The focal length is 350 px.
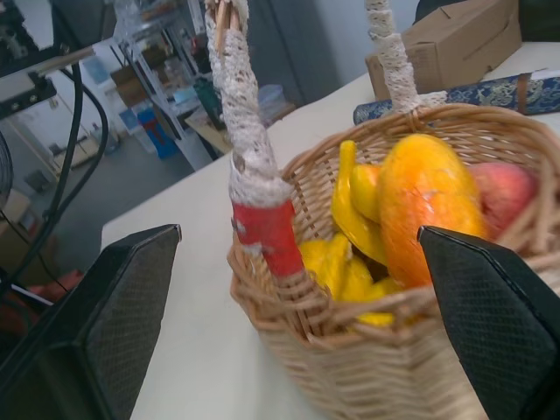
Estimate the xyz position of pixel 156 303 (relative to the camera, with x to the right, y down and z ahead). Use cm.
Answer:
(-2.8, 2.2, 8.1)

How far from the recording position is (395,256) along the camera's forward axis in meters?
0.19

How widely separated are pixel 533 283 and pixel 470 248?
0.048 feet

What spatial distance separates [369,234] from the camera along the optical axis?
0.778 feet

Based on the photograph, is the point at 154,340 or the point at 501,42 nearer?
the point at 154,340

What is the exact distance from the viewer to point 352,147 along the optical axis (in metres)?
0.25

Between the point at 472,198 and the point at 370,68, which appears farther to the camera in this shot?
the point at 370,68

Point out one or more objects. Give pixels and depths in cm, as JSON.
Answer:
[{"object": "orange mango", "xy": [424, 206], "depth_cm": 17.5}, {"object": "pink-red peach", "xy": [504, 193], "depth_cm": 18.5}]

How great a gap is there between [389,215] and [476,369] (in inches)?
4.79

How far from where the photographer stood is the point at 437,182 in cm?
17.8

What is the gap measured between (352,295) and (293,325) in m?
0.09

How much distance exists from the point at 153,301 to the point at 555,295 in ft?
0.27

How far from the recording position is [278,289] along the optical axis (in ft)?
0.45

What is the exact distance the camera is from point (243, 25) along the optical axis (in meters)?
0.12

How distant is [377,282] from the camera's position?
0.780ft

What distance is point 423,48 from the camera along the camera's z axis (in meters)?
0.49

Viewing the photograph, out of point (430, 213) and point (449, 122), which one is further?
point (449, 122)

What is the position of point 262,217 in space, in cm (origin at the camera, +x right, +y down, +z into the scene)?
(-0.4, 0.3, 12.3)
